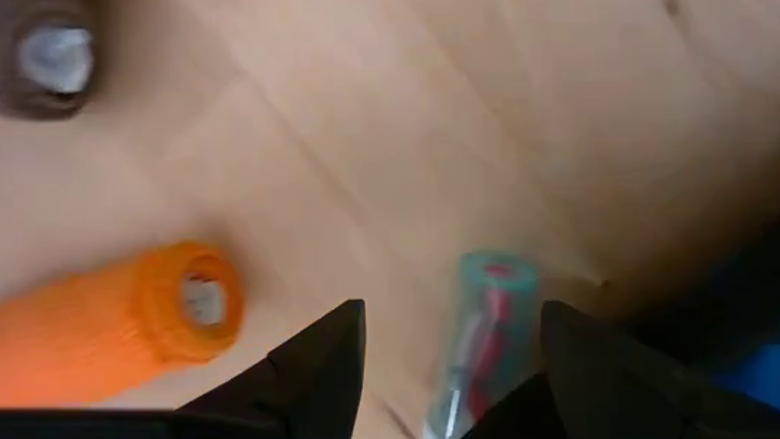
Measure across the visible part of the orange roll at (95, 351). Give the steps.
True span ≈ 3.5 cm
Edge pixels: (70, 276), (110, 395)
Apparent span = √((110 − 70)² + (395 − 276)²) = 126 px
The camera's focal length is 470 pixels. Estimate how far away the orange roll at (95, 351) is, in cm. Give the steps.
Distance from the camera = focal length × true span / apparent span = 470 × 3.5 / 126 = 13.1 cm
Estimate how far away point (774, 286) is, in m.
0.11
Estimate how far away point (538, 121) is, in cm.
12.9
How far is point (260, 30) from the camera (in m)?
0.13
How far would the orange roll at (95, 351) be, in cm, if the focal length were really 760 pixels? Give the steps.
Distance from the camera = focal length × true span / apparent span = 760 × 3.5 / 126 = 21.1 cm
